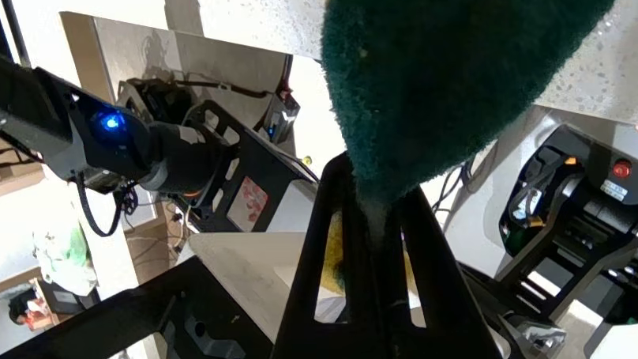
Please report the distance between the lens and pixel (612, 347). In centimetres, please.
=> That's 98.8 centimetres.
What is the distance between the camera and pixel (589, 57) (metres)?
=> I'd estimate 0.271 metres.
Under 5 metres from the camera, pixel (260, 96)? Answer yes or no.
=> yes
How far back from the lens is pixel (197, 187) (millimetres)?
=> Its depth is about 630 millimetres.
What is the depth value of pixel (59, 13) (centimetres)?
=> Estimated at 106.4 centimetres.
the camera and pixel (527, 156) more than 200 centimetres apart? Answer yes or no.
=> no
